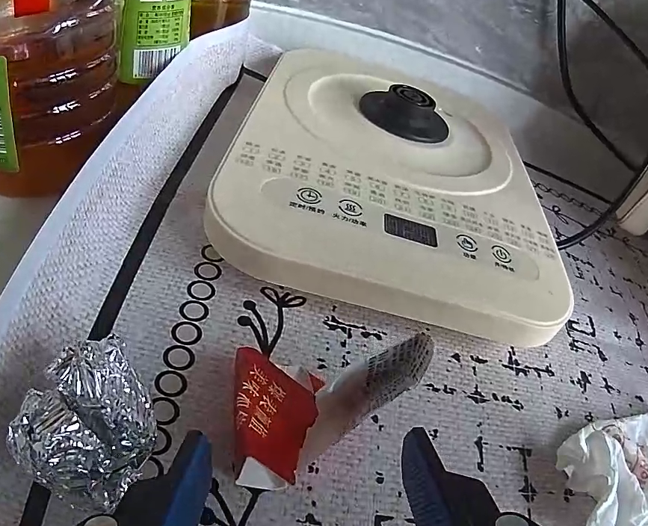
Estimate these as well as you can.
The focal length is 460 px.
Measure how far the crumpled foil ball at <84, 425> and the torn red packet at <275, 418> are from each other. Answer in inches. No need to be exact. Format: JSON
Answer:
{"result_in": 2}
Is the torn red packet at <275, 418> out past 9 inches from the camera? Format: JSON
Answer:
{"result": false}
how far the point at <499, 456> from the point at <113, 91>
Answer in inches. No need to be exact. Format: JSON
Answer:
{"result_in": 9}
ok so the crumpled foil ball at <84, 425> and the crumpled white wrapper at <630, 477>, which one is further away from the camera in this shot
Format: JSON
Answer:
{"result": "crumpled white wrapper"}
Let me know how far beyond the point at <16, 504> the point at <574, 444> sits along the viewing direction. Answer in inches. No need to be exact. Format: JSON
Answer:
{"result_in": 2}
